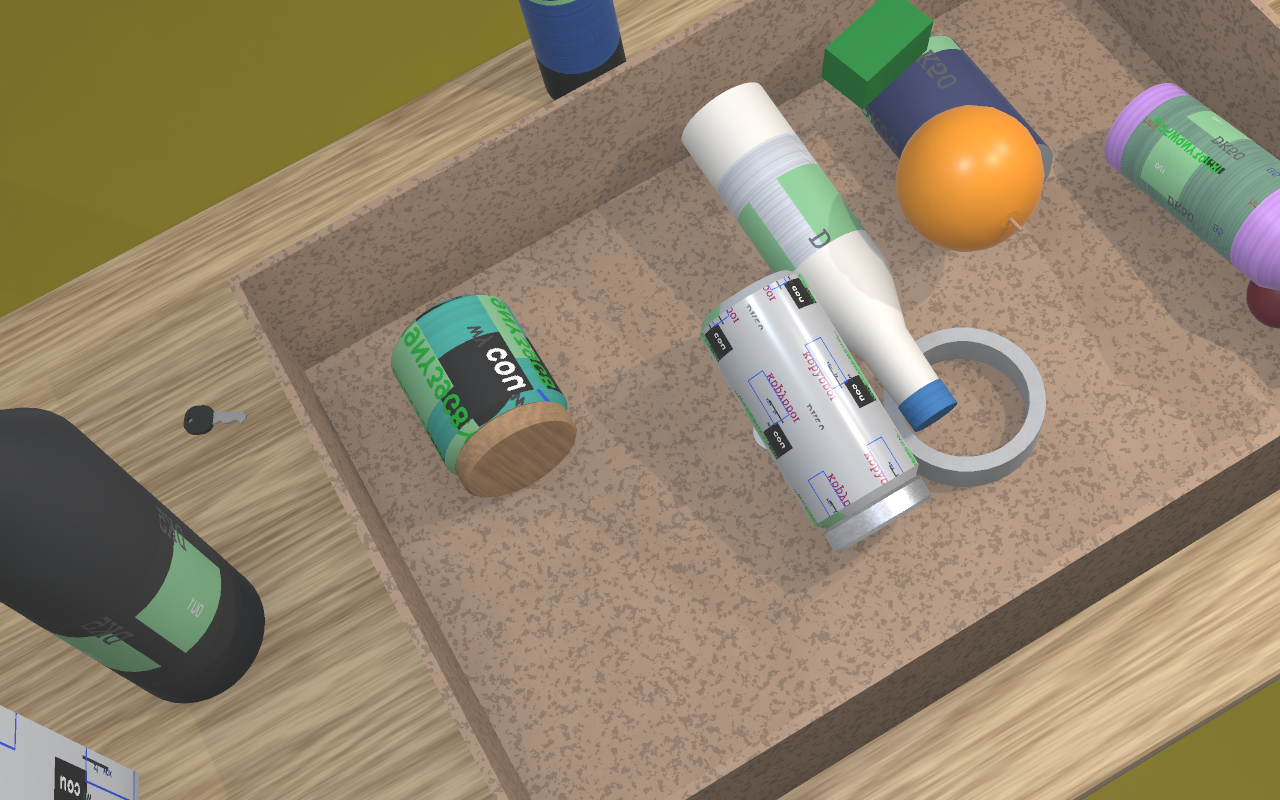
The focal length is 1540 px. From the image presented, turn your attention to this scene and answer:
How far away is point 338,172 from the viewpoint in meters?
1.076

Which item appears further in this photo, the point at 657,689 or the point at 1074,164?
the point at 1074,164

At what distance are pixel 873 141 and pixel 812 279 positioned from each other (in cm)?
17.0

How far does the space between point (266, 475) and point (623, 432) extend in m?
0.231

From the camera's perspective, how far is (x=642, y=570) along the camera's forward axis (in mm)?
917

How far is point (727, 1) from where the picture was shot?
109.5cm

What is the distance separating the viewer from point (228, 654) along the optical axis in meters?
0.897

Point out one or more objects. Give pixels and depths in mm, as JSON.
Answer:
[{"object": "key", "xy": [209, 419], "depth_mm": 1001}, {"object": "block", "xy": [876, 49], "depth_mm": 926}]

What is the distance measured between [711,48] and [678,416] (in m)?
0.230

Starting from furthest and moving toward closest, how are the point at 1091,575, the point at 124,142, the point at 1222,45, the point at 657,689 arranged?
the point at 124,142 → the point at 1222,45 → the point at 657,689 → the point at 1091,575

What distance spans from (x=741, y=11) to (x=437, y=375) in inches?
11.46

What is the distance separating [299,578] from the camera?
947 mm

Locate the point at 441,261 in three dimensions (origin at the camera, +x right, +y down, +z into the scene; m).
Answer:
(-0.128, -0.089, 0.989)

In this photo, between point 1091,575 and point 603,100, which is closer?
point 1091,575

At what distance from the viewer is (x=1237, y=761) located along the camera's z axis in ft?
4.826

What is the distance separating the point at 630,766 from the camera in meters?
0.868

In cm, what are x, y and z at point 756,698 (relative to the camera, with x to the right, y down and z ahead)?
(6.6, 17.0, 87.5)

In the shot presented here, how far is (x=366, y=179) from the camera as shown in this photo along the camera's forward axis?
3.511ft
